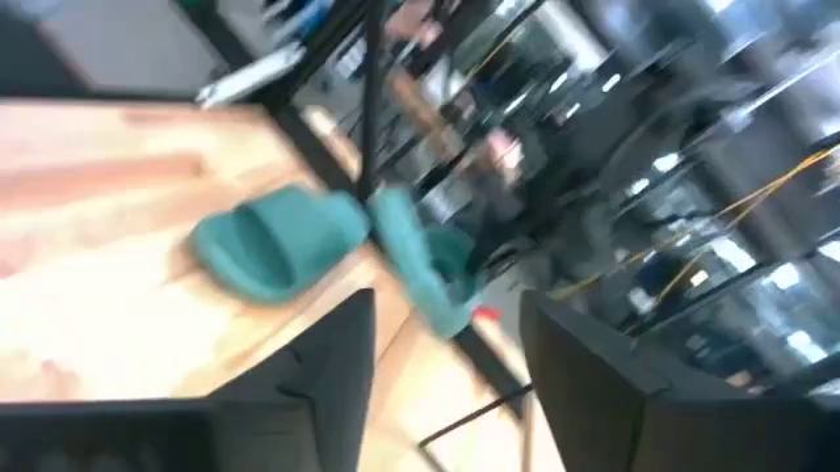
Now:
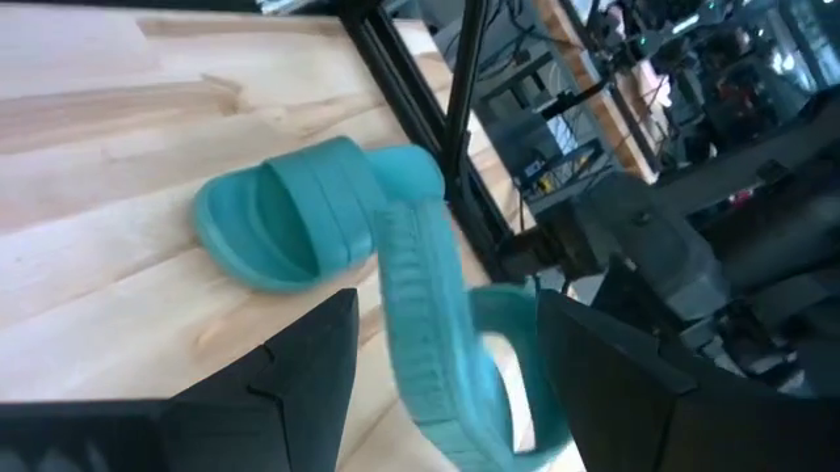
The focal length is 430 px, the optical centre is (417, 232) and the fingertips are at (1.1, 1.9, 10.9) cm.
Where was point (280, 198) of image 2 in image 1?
[254, 231]
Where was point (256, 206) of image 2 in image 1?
[238, 238]
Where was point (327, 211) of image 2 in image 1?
[296, 235]
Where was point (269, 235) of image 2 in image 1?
[254, 257]
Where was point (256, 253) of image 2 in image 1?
[250, 270]
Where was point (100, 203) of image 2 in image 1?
[120, 239]
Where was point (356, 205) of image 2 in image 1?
[315, 230]
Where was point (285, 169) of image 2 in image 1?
[259, 207]
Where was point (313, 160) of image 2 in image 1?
[277, 200]
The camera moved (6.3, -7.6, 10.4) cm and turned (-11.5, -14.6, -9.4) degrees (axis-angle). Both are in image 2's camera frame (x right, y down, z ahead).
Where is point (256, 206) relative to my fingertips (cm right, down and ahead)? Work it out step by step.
In image 1: (238, 238)
Lens distortion: small
With the camera's turn undone = (238, 238) rotated by (11.5, 14.6, 9.4) degrees = (362, 134)
Shift in x = 362 − 256 = 106 px
Pixels from centre = 362 − 417 = -55 px
Depth = (focal length × move right − pixels from centre × move ahead) ÷ shift = (430 × 6.3 − (-55) × 10.4) ÷ 106 = (2709 − (-572)) ÷ 106 = 3281 ÷ 106 = 31.0 cm
Right of the camera = (x − centre x) × depth ÷ focal length = (256 − 417) × 31.0 ÷ 430 = -11.6 cm
Down from the camera = (y − centre y) × depth ÷ focal length = (206 − 232) × 31.0 ÷ 430 = -1.9 cm
From the fingertips = (right, down, depth) − fingertips = (-11.6, -1.9, 31.0) − (1.1, 1.9, 10.9) = (-12.7, -3.8, 20.1) cm
Between the fingers? no
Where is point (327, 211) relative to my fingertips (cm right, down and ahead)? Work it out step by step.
In image 1: (296, 235)
Lens distortion: small
With the camera's turn undone = (296, 235) rotated by (11.5, 14.6, 9.4) degrees = (415, 138)
Shift in x = 415 − 327 = 88 px
Pixels from centre = 415 − 417 = -2 px
Depth = (focal length × move right − pixels from centre × move ahead) ÷ shift = (430 × 6.3 − (-2) × 10.4) ÷ 88 = (2709 − (-20.8)) ÷ 88 = 2729.8 ÷ 88 = 31.0 cm
Right of the camera = (x − centre x) × depth ÷ focal length = (327 − 417) × 31.0 ÷ 430 = -6.5 cm
Down from the camera = (y − centre y) × depth ÷ focal length = (211 − 232) × 31.0 ÷ 430 = -1.5 cm
From the fingertips = (right, down, depth) − fingertips = (-6.5, -1.5, 31.0) − (1.1, 1.9, 10.9) = (-7.6, -3.4, 20.1) cm
Between the fingers? no
